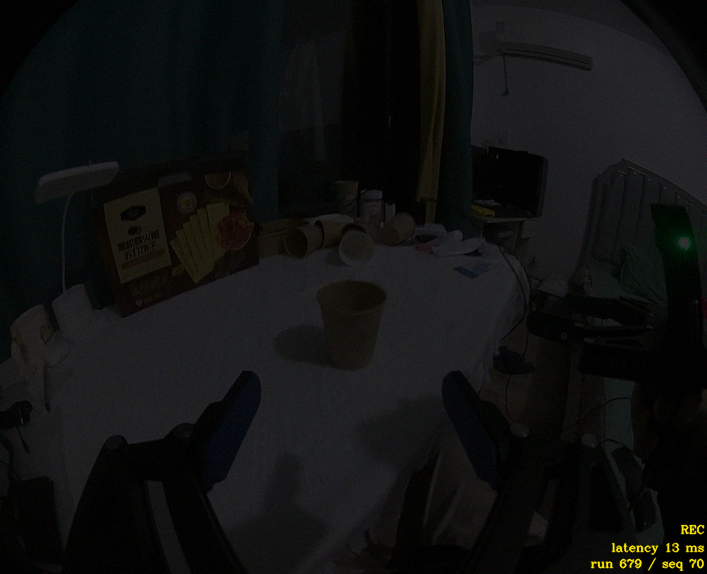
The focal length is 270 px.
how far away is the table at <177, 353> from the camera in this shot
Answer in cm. 31.4
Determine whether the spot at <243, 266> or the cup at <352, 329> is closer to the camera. cup at <352, 329>
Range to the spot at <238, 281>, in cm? 51.3
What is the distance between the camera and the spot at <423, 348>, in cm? 33.8
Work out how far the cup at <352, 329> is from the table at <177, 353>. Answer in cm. 24.8
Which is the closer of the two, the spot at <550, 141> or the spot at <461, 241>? spot at <461, 241>
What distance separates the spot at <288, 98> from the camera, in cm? 117.8
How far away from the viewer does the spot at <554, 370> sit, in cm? 122.5
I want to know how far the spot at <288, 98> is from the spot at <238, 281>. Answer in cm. 128.7
